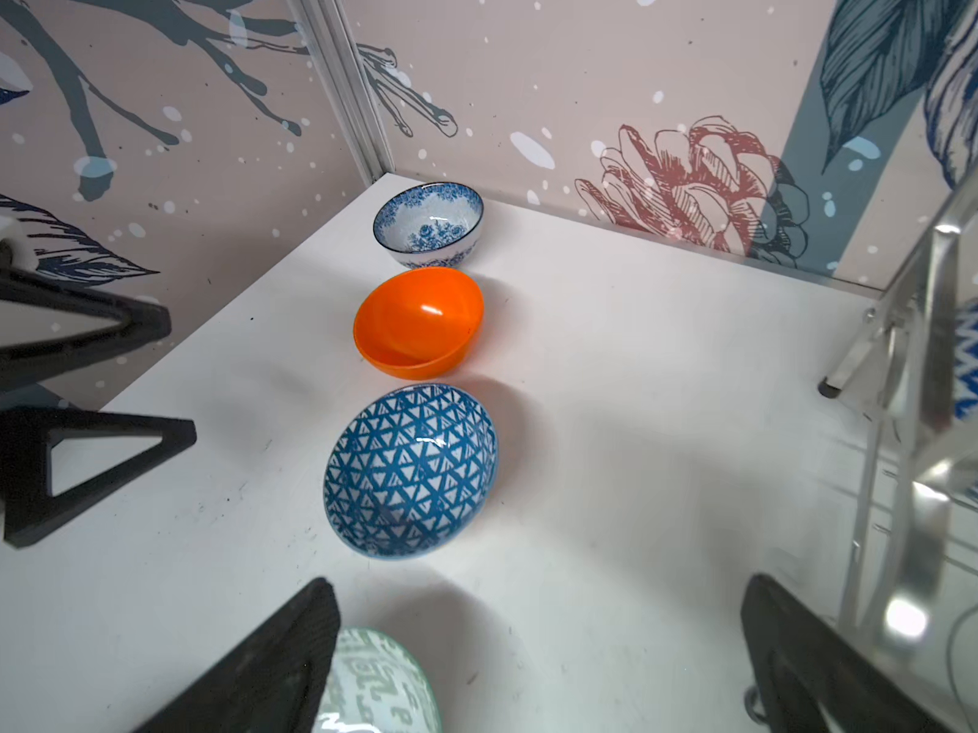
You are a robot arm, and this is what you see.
1. What distance along the pointing axis separates the jaws from the triangle bowl seen at (411, 469) in inches?
7
2. Is the triangle bowl seen at (411, 469) rightward of where the gripper currently is? (Y/N)
N.
